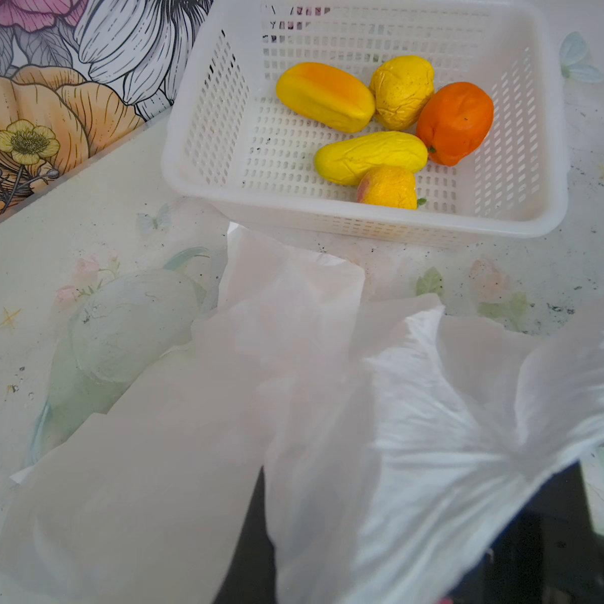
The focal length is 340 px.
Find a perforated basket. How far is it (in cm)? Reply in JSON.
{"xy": [240, 147], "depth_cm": 43.5}
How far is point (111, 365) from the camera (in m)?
0.368
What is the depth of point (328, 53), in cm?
42.2
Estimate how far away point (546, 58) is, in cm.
31.9
